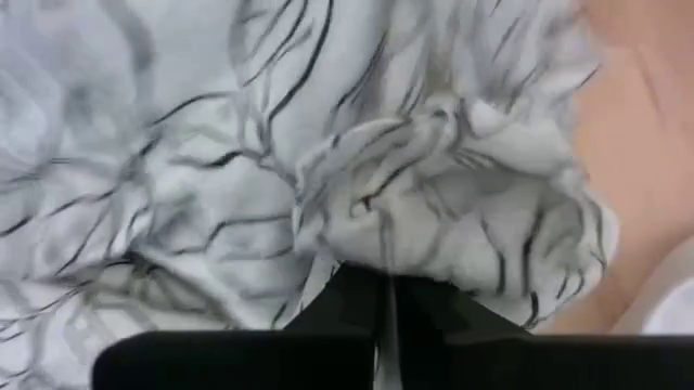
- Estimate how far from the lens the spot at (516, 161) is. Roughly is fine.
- ~10cm
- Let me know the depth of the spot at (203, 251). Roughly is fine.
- ~12cm
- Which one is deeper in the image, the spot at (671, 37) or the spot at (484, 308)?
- The spot at (671, 37)
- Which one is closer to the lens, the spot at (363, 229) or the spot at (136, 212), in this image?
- The spot at (363, 229)
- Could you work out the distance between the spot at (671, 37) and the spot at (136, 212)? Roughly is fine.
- ~22cm
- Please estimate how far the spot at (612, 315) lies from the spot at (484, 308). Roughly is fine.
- ~11cm
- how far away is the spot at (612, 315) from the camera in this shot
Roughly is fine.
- ~14cm
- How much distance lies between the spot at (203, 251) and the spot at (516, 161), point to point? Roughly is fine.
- ~11cm
